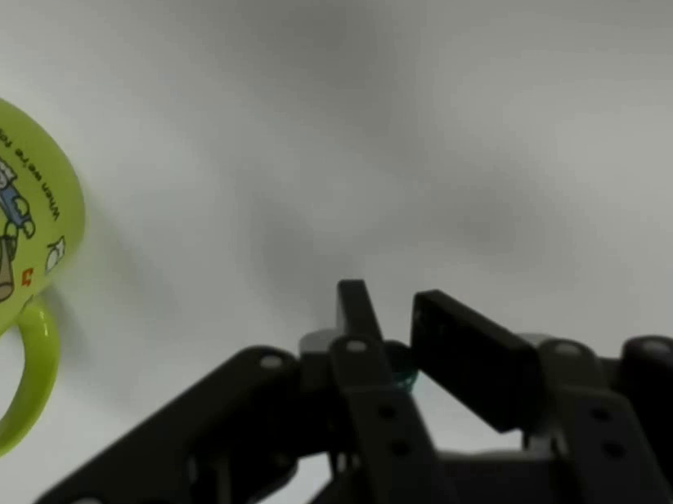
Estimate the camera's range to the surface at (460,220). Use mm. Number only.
210
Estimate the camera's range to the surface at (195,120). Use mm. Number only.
203
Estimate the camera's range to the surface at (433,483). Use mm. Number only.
81
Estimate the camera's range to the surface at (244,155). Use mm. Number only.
208
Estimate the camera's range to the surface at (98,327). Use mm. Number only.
261
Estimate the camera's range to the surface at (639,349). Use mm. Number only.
127
